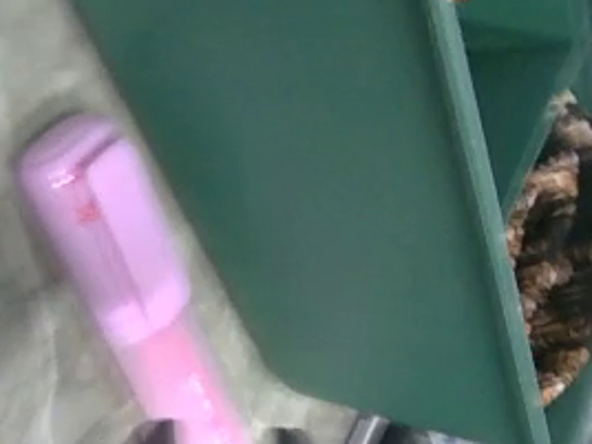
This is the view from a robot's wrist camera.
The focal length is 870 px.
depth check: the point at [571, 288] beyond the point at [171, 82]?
yes

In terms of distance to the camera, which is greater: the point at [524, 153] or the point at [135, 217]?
the point at [524, 153]

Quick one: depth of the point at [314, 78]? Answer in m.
0.155 meters

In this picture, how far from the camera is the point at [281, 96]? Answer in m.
0.162 meters

